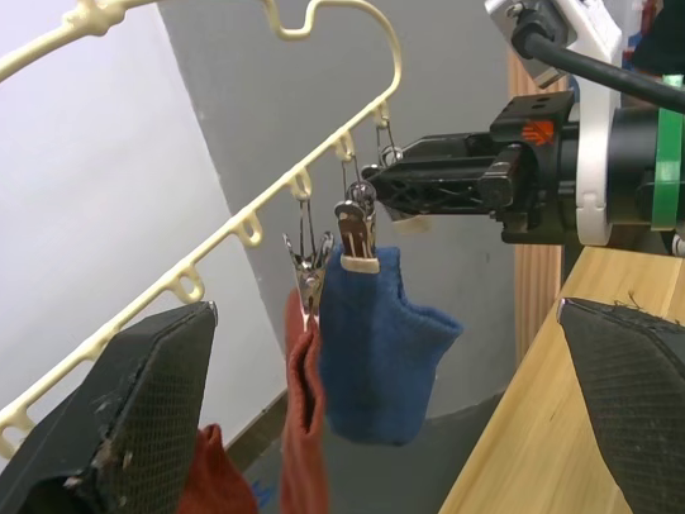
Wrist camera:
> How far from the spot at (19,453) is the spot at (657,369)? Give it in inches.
3.4 inches
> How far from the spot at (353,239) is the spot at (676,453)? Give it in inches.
6.8 inches
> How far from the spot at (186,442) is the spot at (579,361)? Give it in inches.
3.0 inches
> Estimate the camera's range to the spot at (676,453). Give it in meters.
0.068 meters
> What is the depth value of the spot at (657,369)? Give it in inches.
2.8 inches
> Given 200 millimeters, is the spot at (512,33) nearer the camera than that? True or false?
true
